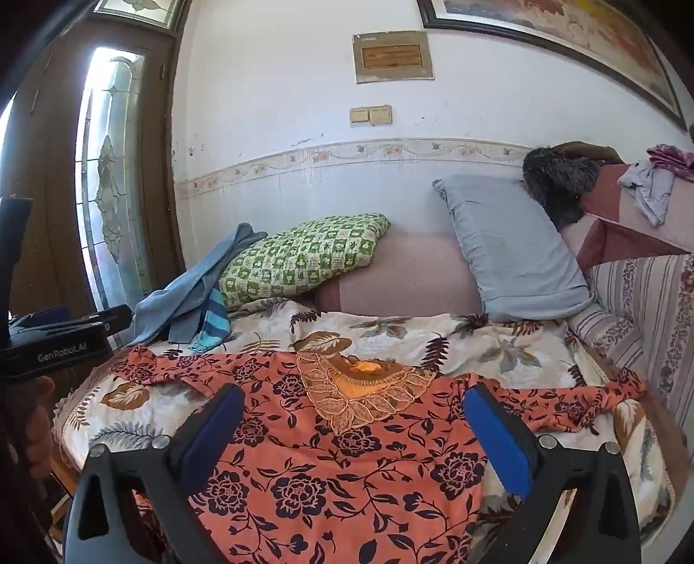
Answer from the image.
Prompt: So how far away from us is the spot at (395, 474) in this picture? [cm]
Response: 29.6cm.

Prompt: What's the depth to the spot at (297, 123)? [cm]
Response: 95.4cm.

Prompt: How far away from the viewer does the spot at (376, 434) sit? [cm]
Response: 38.3cm.

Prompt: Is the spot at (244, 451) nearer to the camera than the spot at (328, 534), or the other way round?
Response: The spot at (328, 534).

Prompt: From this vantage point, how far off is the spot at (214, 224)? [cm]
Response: 122.3cm.

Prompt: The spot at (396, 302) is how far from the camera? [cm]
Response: 80.0cm.

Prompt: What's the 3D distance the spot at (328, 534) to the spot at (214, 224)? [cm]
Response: 140.0cm.

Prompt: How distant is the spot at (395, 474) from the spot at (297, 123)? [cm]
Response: 124.9cm.

